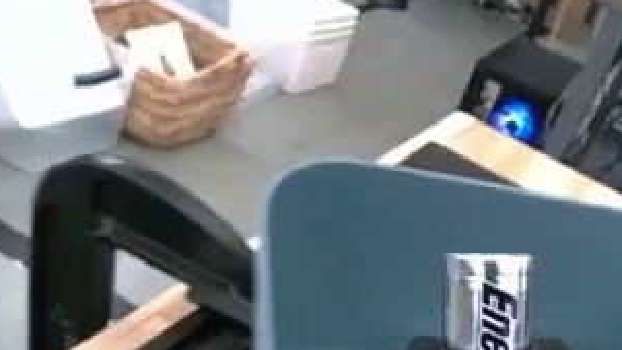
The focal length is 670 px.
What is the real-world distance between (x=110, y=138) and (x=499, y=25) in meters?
2.683

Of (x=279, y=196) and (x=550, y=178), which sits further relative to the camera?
(x=550, y=178)

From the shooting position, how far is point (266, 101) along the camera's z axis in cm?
230.1

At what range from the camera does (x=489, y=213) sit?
0.229 metres

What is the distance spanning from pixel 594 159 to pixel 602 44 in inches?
38.01

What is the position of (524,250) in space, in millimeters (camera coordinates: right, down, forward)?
(79, 27, 237)

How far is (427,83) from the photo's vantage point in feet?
9.225

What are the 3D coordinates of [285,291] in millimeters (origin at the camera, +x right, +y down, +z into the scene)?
(-8, 37, 212)

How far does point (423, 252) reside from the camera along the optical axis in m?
0.230

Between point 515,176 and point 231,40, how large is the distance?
170.5cm

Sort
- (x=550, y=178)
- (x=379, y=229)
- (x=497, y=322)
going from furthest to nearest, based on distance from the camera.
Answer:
(x=550, y=178) → (x=379, y=229) → (x=497, y=322)

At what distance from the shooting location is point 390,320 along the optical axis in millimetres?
238

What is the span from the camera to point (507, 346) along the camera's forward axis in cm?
8.9

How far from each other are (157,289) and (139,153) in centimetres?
164.4

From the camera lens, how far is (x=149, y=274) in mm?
249

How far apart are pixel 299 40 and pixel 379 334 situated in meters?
2.117

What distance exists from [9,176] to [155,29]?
57.7 centimetres

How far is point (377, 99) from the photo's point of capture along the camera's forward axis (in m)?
2.545

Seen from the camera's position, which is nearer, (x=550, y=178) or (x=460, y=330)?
(x=460, y=330)

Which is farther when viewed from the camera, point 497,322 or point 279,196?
point 279,196

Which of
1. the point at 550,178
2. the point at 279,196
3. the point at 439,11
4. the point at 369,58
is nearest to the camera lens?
the point at 279,196

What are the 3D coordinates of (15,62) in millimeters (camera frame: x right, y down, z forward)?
(-631, -237, 1608)

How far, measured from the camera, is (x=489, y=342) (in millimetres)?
89
